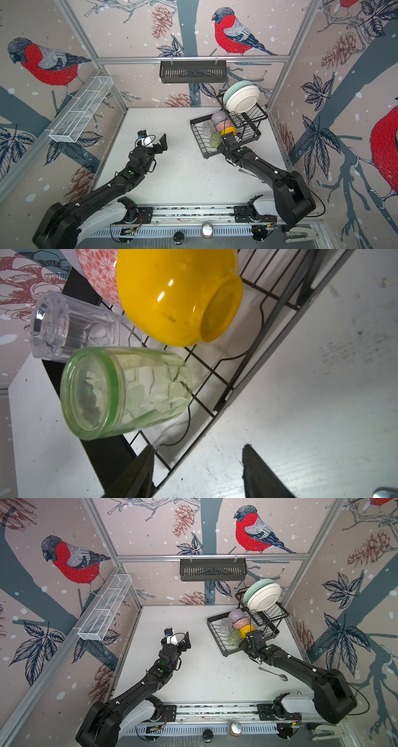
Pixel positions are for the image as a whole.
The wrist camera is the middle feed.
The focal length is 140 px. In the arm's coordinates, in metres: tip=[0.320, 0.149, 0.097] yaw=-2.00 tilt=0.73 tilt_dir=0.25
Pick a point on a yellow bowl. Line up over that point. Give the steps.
Yellow bowl: at (172, 291)
Going straight down, the gripper lands at: (230, 421)
Offset right in the picture ≈ -0.012 m
Offset up in the picture ≈ 0.101 m
Picture right, in the arm's axes = (cos(yaw), sin(yaw)) = (cos(-2.00), sin(-2.00)) = (-0.416, -0.909)
Picture up, in the arm's axes = (-sin(yaw), cos(yaw)) = (0.909, -0.416)
Move = offset right × picture right + offset up × picture up = -0.012 × (-0.416, -0.909) + 0.101 × (0.909, -0.416) = (0.097, -0.031) m
Goal = tip + move = (0.320, 0.149) + (0.097, -0.031) = (0.417, 0.118) m
Length of the move = √(0.097² + (-0.031)²) = 0.102 m
Lined up before moving (within 0.02 m)? 0.102 ≥ 0.02, so no
